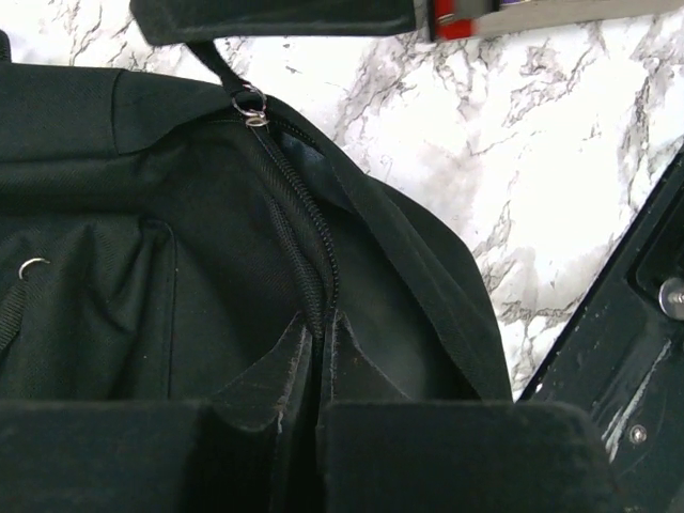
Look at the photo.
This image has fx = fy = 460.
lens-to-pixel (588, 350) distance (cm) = 31.1
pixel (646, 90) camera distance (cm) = 33.7
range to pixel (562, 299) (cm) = 31.2
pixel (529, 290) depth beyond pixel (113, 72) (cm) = 10.3
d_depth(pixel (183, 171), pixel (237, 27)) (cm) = 8.2
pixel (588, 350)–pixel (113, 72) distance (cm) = 32.4
